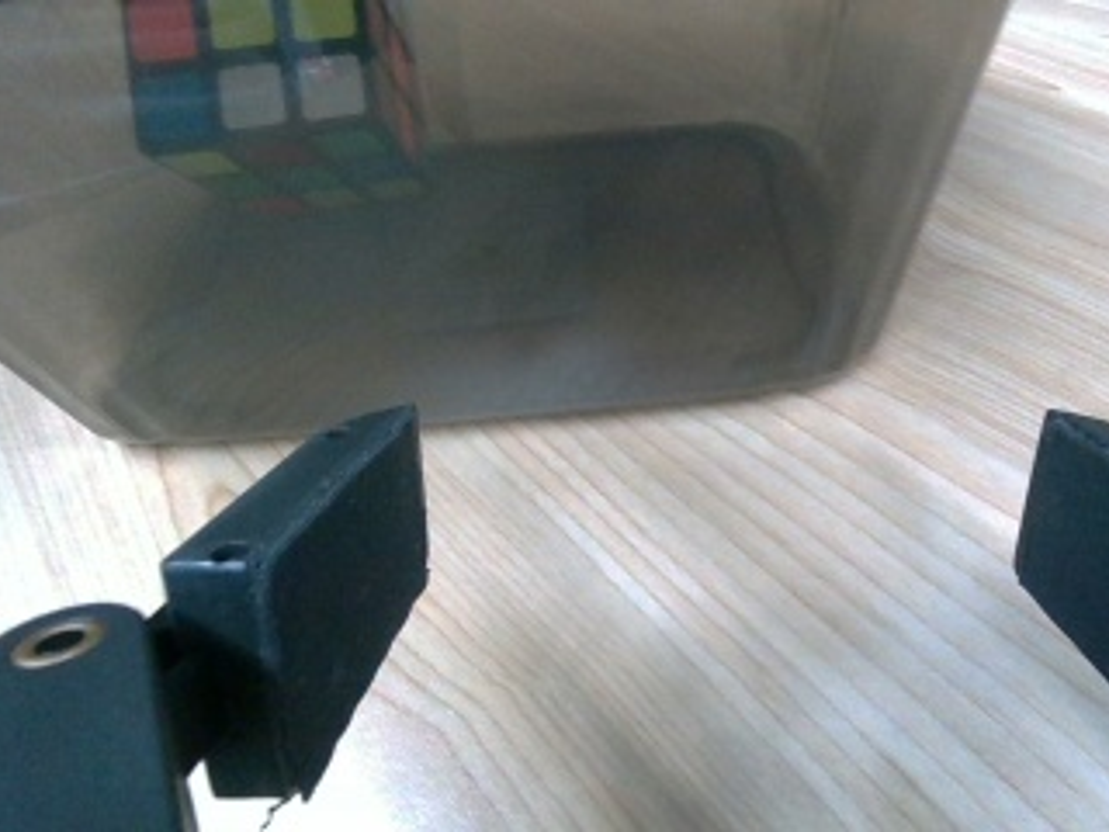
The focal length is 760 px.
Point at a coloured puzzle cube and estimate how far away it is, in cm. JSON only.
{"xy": [272, 78], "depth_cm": 10.4}
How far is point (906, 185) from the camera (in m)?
0.131
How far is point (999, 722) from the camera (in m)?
0.129
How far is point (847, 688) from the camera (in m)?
0.134
